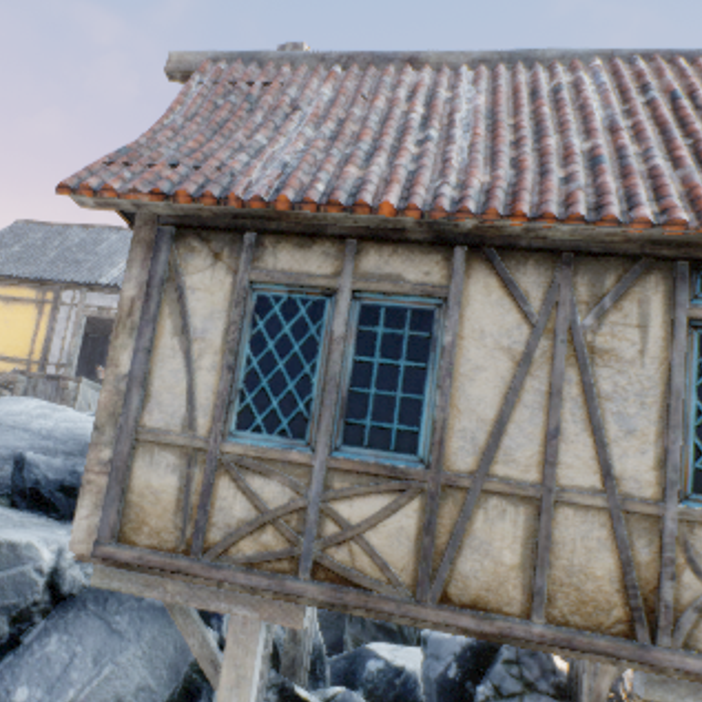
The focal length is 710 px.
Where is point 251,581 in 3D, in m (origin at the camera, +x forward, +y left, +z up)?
(5.26, 0.77, -1.75)

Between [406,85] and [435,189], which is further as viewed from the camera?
[406,85]

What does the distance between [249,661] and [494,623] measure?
1.85 m

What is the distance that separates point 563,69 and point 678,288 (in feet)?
12.3

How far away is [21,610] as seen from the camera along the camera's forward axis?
240 inches

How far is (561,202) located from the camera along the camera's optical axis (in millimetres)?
5668

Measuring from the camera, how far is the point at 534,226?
5.52 metres

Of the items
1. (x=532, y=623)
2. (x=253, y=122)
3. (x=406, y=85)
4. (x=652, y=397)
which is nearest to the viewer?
(x=532, y=623)

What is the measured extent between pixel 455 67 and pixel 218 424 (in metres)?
5.28

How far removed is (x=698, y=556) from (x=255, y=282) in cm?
377

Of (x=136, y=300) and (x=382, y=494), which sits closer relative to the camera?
(x=382, y=494)

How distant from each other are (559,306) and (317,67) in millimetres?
4631

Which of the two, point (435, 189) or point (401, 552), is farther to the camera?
point (435, 189)

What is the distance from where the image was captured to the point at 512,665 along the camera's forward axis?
8689 mm

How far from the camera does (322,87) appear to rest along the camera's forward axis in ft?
26.2

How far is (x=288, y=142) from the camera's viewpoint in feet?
22.4

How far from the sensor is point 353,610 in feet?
17.5

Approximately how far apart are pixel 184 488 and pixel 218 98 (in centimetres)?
457

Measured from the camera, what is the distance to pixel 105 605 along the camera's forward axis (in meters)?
6.59

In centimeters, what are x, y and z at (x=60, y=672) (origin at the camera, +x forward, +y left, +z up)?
(595, 260, -288)

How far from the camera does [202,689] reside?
6.87m

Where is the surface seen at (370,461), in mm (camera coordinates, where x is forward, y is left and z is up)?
(5453, -120, -848)

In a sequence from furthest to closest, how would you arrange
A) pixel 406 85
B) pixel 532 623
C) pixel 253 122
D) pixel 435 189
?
1. pixel 406 85
2. pixel 253 122
3. pixel 435 189
4. pixel 532 623
